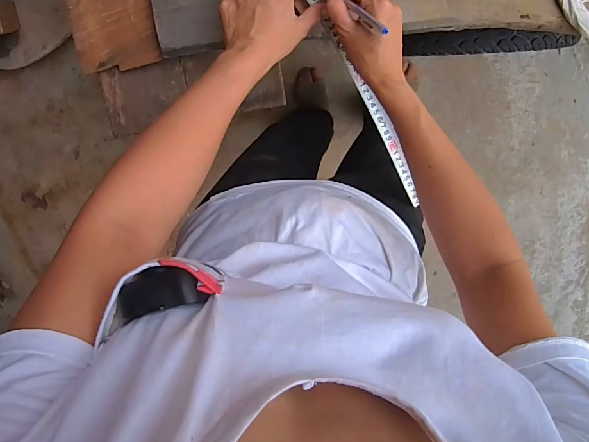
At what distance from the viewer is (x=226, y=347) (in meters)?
0.176

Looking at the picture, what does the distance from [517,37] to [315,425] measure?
2.176ft

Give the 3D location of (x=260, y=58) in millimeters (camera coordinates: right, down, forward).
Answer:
(-31, -155, 356)

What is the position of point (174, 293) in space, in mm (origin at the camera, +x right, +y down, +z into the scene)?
(-62, 39, 197)

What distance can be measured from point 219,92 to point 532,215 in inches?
52.16

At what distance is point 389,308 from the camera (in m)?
0.203

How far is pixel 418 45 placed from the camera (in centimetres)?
62.0

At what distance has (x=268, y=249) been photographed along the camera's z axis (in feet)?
1.100

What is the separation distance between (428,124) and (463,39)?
1.125 ft

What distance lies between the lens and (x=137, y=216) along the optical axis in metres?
0.264

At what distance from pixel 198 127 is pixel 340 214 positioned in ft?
0.512

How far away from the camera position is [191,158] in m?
0.303

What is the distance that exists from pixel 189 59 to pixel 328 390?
505 mm

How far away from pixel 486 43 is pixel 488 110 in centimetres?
63.0

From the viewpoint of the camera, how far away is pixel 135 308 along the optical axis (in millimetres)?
197

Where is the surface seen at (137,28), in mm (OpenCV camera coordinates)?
(-229, -283, 499)

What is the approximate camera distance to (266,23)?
0.363 m

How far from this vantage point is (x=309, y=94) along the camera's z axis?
1123 mm
